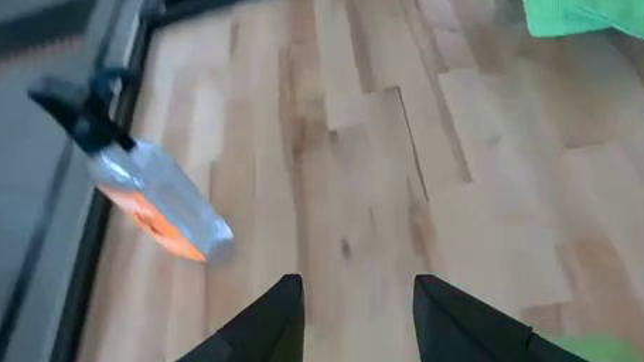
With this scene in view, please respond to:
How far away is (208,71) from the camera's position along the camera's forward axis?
0.660m

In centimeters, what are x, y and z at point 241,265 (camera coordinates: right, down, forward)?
(-8.0, 8.4, 45.2)

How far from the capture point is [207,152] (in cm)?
56.2

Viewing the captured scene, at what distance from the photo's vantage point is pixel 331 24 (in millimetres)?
646

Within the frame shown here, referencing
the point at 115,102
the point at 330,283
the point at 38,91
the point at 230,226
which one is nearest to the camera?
the point at 38,91

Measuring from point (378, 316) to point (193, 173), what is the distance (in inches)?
11.28

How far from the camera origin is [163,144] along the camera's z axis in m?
0.594

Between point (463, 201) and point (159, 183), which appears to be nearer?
point (159, 183)

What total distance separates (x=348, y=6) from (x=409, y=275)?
1.377 feet

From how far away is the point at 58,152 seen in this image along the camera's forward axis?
2.160 metres

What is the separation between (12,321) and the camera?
5.257ft

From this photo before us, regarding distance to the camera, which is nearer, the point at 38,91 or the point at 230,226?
the point at 38,91

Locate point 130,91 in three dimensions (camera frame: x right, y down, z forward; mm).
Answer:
(-275, -129, 667)

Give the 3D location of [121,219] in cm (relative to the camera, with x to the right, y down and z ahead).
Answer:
(-23.6, 4.6, 53.3)

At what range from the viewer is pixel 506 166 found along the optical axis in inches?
17.23

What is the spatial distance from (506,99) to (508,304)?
225 mm

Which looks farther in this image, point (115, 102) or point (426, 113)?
point (115, 102)

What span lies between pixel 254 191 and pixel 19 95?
8.784 feet

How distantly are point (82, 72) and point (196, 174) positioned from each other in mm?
2387

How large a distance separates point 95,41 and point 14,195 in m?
1.100

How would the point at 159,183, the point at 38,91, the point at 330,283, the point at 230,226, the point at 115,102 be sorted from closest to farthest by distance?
the point at 38,91 < the point at 159,183 < the point at 330,283 < the point at 230,226 < the point at 115,102

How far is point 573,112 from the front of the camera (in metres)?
0.453

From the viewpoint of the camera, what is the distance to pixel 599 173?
40.8 centimetres
